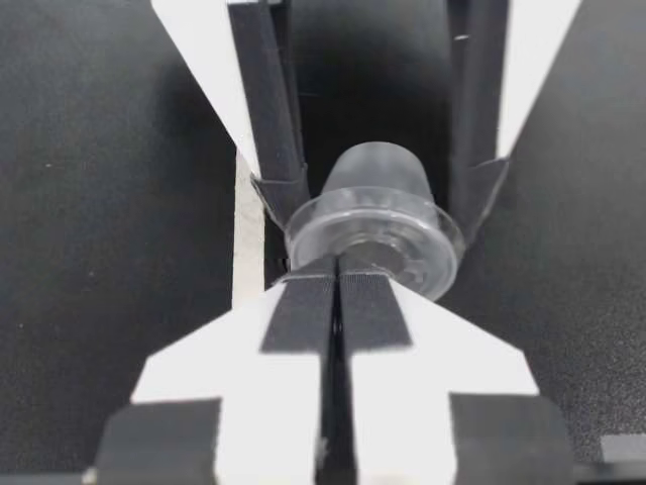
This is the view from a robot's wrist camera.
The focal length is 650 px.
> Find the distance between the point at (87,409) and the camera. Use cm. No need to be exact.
approx. 18 cm
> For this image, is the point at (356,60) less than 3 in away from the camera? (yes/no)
no
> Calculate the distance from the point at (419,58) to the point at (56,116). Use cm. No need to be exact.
approx. 12 cm
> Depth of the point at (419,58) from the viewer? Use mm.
approx. 210 mm
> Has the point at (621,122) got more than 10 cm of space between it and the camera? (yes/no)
yes
